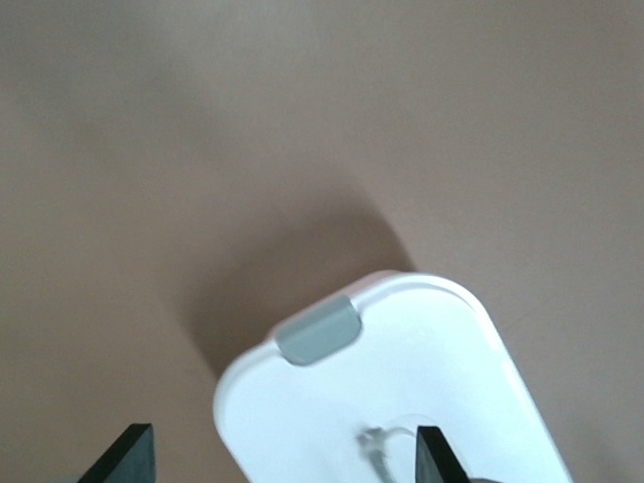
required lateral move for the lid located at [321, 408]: Right
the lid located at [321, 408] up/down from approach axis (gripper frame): 0.06 m down
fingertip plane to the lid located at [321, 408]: 0.19 m
